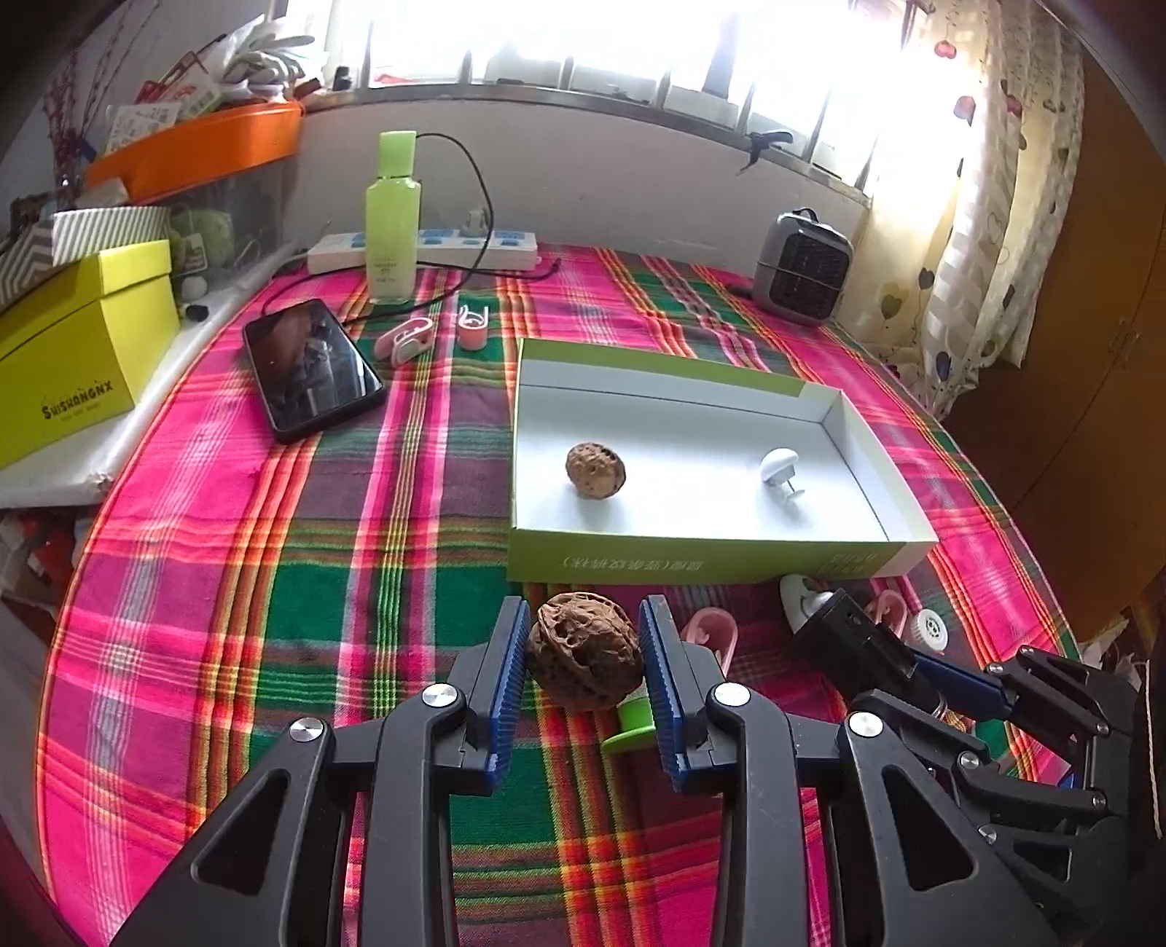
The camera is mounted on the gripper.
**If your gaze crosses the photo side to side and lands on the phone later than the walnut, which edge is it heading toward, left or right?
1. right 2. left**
2

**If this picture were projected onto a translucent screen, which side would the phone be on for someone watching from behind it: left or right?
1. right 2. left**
1

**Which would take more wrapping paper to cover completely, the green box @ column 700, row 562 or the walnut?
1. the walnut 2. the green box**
2

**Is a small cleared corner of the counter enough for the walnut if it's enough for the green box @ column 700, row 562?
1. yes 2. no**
1

